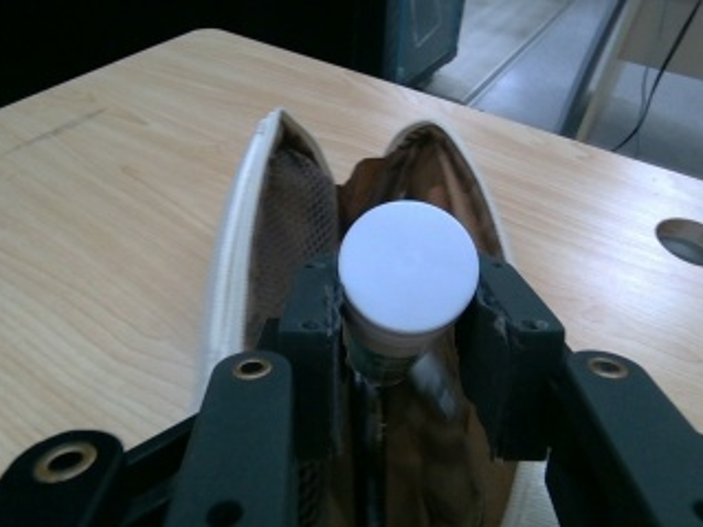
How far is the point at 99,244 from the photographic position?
0.31 metres

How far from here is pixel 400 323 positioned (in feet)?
0.27

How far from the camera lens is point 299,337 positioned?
7.4cm

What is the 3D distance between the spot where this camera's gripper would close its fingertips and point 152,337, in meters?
0.20

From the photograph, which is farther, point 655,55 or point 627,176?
point 655,55

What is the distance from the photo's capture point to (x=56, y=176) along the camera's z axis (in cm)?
36.2

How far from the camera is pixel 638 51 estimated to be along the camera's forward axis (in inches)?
50.12

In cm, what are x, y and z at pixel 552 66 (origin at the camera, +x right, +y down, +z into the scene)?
(83.3, -81.6, 195.2)

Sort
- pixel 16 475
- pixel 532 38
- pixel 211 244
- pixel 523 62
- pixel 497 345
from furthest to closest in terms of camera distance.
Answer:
1. pixel 532 38
2. pixel 523 62
3. pixel 211 244
4. pixel 497 345
5. pixel 16 475

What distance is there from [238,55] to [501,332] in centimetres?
51.9

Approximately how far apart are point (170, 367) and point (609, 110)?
1.77m

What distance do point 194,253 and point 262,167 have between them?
5.69 inches

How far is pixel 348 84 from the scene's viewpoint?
0.47 meters

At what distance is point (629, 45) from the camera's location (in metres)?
1.28

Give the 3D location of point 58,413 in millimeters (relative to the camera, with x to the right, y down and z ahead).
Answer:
(-141, 72, 231)

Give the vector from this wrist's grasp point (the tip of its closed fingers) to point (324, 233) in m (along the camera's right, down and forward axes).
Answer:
(-0.025, -0.021, 0.125)

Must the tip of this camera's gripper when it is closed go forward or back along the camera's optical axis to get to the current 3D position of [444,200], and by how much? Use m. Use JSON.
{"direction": "forward", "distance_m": 0.088}

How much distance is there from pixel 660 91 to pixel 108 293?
2.15 metres

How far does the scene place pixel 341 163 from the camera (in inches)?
14.94

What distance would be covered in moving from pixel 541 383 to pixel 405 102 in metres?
0.42

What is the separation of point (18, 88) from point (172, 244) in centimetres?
84.3

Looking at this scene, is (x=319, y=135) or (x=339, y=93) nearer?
(x=319, y=135)

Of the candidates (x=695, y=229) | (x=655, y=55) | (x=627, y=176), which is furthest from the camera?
(x=655, y=55)

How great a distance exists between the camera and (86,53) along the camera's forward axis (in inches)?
39.47

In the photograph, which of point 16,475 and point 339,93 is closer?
point 16,475

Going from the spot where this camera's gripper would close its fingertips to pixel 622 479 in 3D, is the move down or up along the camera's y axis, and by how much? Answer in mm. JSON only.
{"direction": "down", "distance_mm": 17}

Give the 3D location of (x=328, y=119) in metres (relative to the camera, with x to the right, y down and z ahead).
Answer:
(-0.020, -0.128, 0.426)
